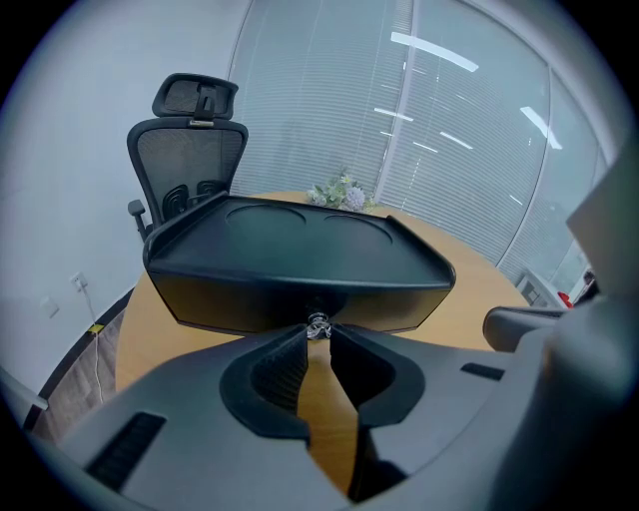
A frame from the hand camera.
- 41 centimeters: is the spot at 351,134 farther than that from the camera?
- Yes.
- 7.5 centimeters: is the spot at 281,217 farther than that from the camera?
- Yes.
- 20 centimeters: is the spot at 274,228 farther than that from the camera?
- No.
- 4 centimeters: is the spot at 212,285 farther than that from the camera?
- Yes.
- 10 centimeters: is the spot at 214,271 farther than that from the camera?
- No.
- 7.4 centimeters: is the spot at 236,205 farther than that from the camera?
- Yes.
